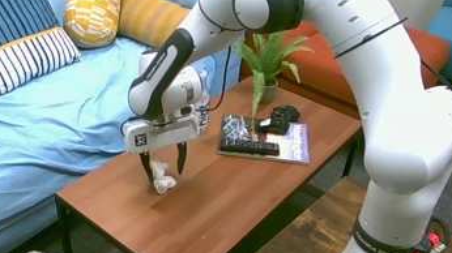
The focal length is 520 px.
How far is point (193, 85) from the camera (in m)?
1.180
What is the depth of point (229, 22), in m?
0.974
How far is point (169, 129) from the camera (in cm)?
132.5
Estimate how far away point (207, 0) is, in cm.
98.1
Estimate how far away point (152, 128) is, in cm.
130.3
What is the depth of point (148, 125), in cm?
129.6
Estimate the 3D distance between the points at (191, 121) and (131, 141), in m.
0.165
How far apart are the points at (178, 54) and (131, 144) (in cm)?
34.2
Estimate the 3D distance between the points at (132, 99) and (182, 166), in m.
0.310
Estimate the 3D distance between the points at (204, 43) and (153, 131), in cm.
35.8
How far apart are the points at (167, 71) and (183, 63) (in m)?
0.042
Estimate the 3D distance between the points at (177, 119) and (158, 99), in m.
0.207
